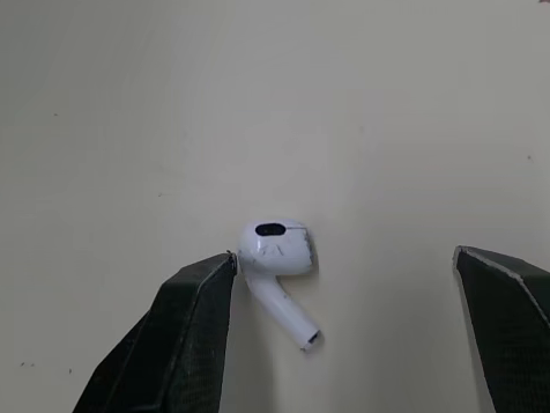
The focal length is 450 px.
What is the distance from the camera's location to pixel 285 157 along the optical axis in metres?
0.11

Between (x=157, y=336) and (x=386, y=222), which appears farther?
(x=386, y=222)

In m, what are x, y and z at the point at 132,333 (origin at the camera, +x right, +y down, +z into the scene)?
(-0.022, 0.020, 0.071)

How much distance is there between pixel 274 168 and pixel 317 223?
0.70 inches

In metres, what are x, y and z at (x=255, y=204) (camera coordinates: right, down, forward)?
(-0.004, 0.000, 0.112)

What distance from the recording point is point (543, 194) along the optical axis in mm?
105

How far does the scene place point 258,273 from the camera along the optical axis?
0.10 m

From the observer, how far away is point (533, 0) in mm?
123

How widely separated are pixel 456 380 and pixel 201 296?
0.194 ft

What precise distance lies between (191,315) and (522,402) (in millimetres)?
55

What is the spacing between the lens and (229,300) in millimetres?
100

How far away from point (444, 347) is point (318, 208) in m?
0.04

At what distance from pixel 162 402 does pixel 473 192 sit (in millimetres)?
84

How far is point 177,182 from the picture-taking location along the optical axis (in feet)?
0.38

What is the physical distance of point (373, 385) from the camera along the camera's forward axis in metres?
0.10

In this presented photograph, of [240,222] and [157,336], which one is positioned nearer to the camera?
[157,336]

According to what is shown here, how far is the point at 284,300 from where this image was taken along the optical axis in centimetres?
10.0

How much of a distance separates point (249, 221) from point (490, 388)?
0.06 m

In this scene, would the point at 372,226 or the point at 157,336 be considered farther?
the point at 372,226

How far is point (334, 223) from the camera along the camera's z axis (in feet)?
0.35

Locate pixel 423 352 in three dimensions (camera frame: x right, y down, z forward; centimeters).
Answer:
(3.3, 3.2, 9.7)
